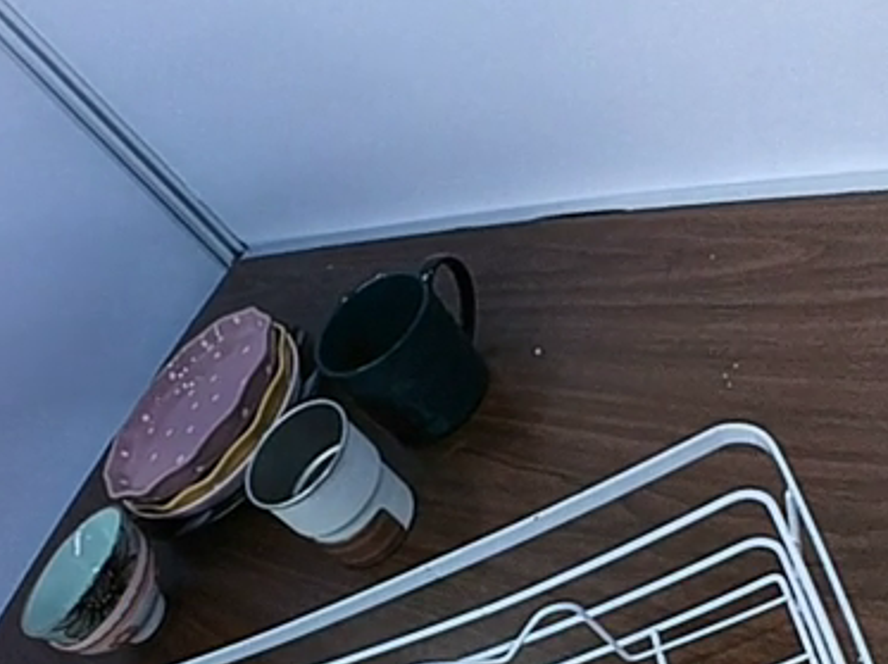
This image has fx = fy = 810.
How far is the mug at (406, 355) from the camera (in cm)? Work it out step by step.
Real size ≈ 11.4 cm
Edges: (380, 277), (434, 438)
Apparent size = √((434 - 380)² + (438 - 277)²) = 170 px
Depth = focal length × real size / apparent size = 810 × 11.4 / 170 = 54.3 cm
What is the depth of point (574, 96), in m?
0.545
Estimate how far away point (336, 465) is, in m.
0.456
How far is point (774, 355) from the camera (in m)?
0.404
